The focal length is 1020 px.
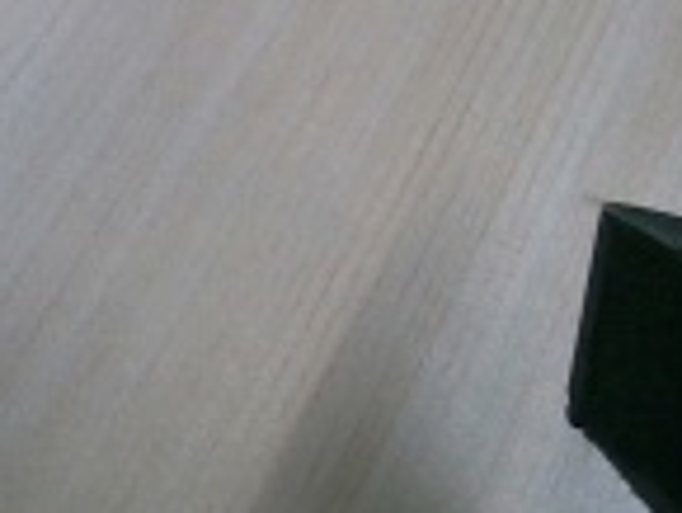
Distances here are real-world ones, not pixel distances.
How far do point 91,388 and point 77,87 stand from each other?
0.041m

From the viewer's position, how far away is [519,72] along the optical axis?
0.150 m

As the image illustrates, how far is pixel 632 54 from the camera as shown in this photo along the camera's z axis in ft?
0.511

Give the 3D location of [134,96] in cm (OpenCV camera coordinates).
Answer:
(-2.8, -2.1, 13.4)

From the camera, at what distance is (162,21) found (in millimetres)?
139

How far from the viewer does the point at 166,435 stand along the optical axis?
11.8 cm

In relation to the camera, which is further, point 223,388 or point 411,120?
point 411,120

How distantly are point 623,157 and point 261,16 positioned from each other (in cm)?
5.2

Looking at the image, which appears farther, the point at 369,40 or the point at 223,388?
the point at 369,40

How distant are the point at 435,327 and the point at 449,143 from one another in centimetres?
2.6

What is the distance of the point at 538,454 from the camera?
0.424 ft

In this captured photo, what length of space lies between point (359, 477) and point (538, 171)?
49 millimetres

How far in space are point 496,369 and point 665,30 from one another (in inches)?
2.34

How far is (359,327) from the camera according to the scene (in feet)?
0.425

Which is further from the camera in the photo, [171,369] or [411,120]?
[411,120]

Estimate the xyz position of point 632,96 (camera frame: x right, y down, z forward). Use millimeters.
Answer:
(39, -22, 153)

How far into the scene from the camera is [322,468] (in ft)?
0.400

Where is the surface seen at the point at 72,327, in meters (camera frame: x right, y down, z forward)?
(-0.032, 0.009, 0.120)

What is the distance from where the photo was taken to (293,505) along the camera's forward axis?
11.9 centimetres

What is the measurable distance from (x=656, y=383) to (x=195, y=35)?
3.00 inches

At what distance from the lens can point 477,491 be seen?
0.126m
